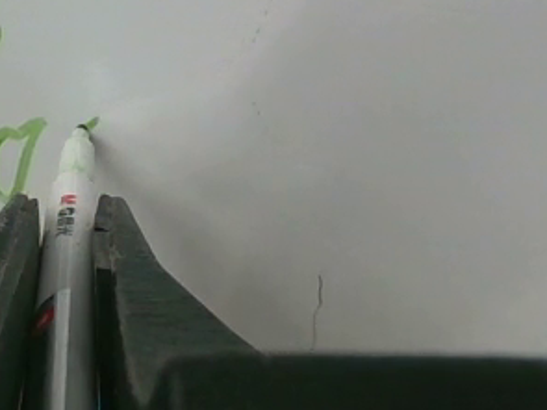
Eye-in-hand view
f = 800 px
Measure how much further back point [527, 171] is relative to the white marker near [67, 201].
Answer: 3.4 cm
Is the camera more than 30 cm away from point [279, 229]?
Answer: no
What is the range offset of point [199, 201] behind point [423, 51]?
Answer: 2.7 cm
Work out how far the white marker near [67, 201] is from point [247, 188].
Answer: 5.8 cm
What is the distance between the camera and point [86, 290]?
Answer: 11.6 cm
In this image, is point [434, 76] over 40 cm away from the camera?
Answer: no
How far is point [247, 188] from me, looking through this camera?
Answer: 18.7 cm
